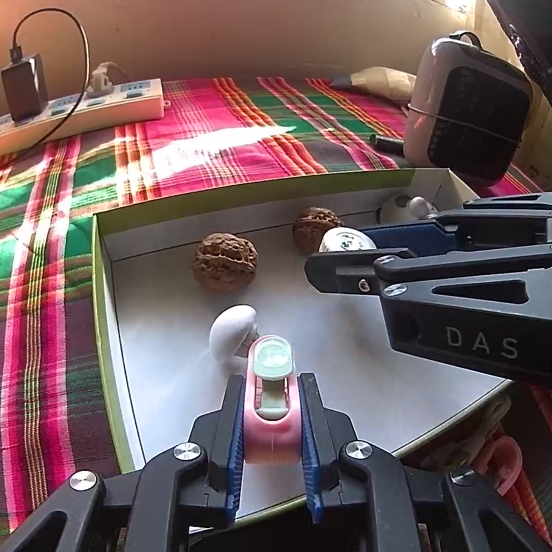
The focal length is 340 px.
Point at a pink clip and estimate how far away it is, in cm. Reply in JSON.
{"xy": [270, 382], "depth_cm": 10.9}
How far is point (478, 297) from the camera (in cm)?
7.6
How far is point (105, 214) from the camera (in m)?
0.152
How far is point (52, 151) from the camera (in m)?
0.258
